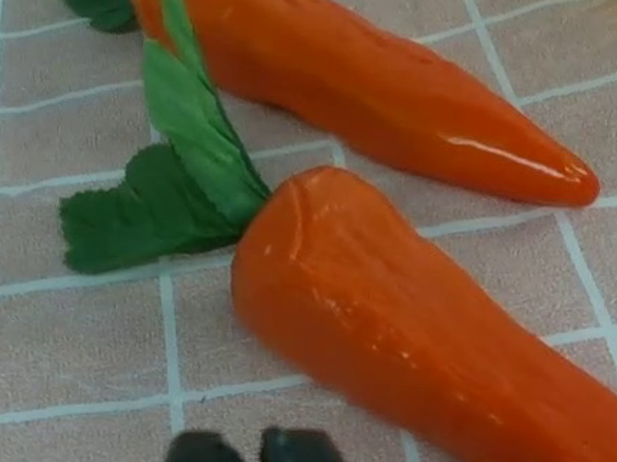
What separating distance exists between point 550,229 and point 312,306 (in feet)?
0.260

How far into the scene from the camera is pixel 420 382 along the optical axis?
252 mm

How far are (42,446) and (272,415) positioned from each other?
0.050 meters

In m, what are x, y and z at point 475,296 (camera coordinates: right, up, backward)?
(0.034, -0.013, -0.263)

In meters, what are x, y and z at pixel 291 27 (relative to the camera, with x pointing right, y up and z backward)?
(-0.004, 0.052, -0.328)

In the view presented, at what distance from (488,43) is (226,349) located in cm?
13.1

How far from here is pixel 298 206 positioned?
273 millimetres

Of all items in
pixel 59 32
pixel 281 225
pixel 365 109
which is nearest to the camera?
pixel 281 225

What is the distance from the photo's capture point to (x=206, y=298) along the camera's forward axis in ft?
1.003

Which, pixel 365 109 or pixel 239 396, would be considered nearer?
pixel 239 396

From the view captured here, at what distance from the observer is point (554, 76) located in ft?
1.170

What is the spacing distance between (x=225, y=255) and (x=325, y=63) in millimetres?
55

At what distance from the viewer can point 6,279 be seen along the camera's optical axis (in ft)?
1.032

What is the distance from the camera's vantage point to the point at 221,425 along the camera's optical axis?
0.912ft

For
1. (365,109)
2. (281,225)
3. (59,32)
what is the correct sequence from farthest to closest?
(59,32) > (365,109) > (281,225)

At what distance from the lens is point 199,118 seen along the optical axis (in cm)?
28.8

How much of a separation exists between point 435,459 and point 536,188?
0.081m

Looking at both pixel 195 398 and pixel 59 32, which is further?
pixel 59 32

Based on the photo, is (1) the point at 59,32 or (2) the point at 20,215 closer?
(2) the point at 20,215

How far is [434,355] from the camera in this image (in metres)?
0.251

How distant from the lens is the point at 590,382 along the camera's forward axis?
251 mm

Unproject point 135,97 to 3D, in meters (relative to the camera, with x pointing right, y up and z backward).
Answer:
(-0.049, 0.038, -0.365)

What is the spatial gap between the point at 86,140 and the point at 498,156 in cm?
11.4
